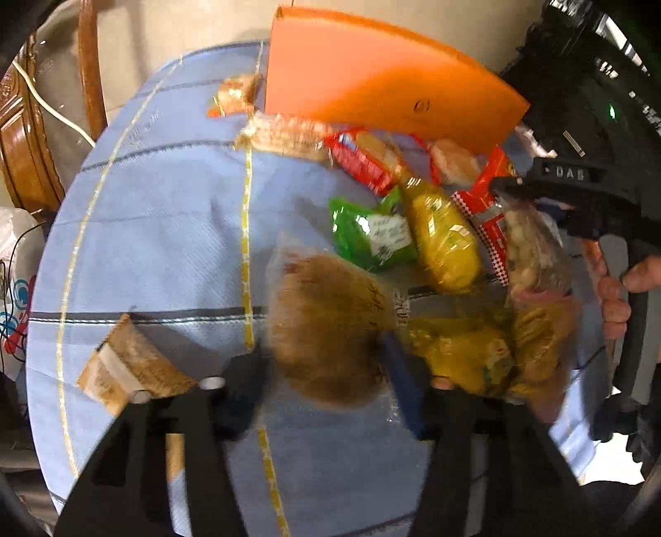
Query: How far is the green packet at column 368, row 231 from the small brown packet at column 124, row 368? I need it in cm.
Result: 17.6cm.
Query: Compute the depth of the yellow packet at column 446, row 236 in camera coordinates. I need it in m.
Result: 0.165m.
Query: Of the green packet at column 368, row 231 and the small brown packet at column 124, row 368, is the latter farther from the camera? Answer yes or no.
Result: No.
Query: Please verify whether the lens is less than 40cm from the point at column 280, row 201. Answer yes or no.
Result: Yes.
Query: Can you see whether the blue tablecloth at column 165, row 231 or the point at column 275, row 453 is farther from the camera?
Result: The blue tablecloth at column 165, row 231.
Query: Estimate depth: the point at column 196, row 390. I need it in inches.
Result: 2.7in.
